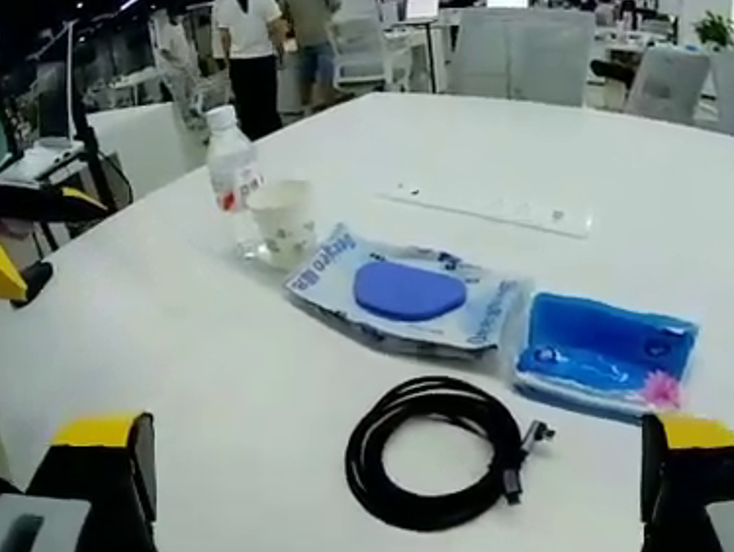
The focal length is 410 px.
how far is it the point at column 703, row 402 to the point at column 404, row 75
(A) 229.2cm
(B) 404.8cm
B
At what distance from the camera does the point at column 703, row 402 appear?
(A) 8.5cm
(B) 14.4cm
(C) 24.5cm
C
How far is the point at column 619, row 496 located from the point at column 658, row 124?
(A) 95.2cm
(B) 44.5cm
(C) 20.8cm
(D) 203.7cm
A
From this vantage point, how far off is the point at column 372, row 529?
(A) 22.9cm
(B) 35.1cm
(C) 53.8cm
A
